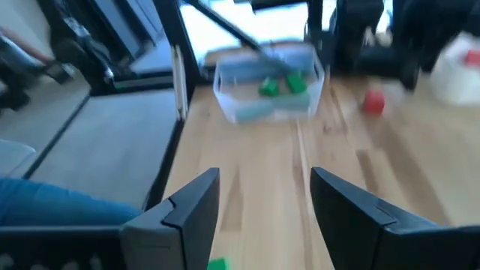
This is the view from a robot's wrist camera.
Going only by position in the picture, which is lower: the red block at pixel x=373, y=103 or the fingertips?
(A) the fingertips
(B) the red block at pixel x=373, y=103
A

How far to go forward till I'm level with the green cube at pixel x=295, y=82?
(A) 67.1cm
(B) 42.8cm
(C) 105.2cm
B

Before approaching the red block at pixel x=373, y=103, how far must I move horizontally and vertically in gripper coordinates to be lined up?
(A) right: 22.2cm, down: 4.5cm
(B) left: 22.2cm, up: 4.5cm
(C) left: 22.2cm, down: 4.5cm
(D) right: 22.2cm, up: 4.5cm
A

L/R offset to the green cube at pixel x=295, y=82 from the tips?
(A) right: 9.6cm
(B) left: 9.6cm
A

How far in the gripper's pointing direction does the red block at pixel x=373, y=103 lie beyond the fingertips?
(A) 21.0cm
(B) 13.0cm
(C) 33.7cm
C

